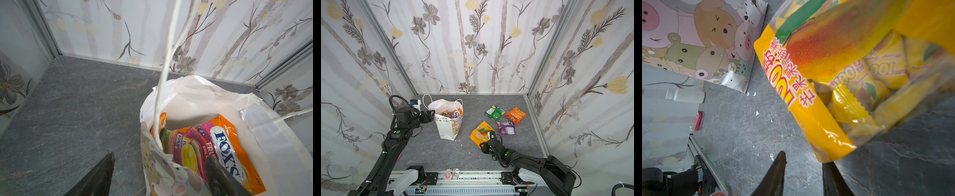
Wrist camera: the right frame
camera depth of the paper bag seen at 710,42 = 17 cm.
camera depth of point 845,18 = 8 cm.
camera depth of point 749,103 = 25 cm.
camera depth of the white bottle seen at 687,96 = 45 cm.
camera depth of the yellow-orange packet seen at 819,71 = 8 cm.
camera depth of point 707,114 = 43 cm.
